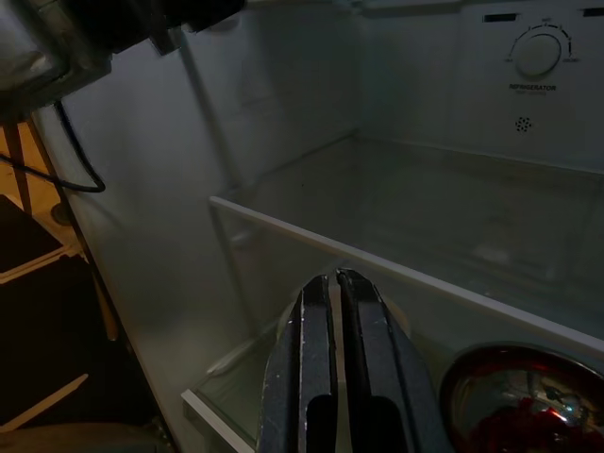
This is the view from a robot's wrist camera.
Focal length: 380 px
Depth reading at the spot at (236, 144)? ~41.2 cm.
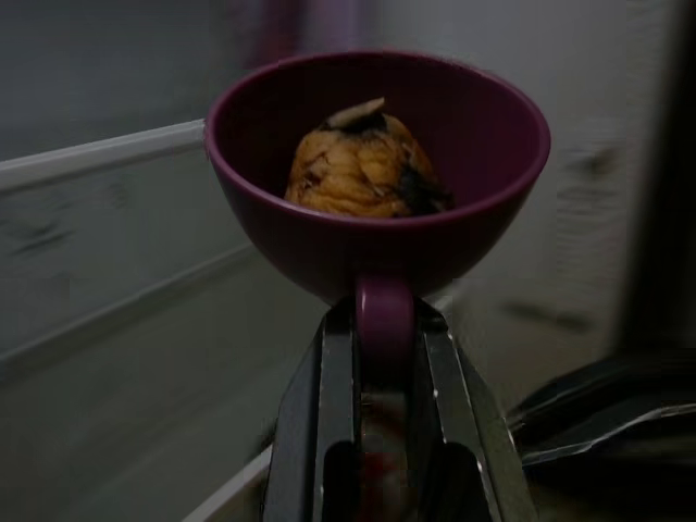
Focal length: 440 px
Depth reading at the spot at (415, 190)? ~13.1 cm.
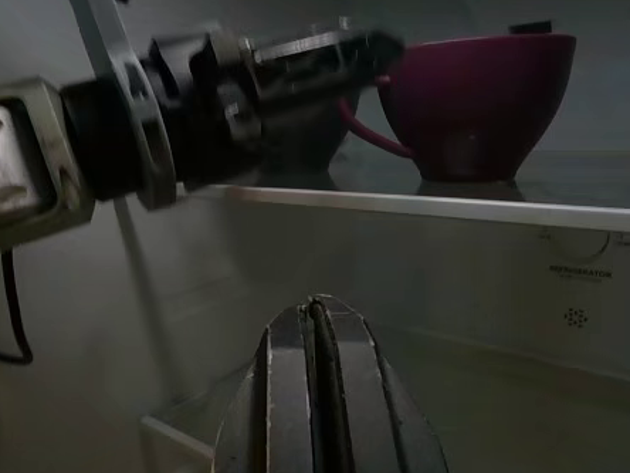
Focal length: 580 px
Depth reading at the spot at (437, 114)? ~28.2 cm.
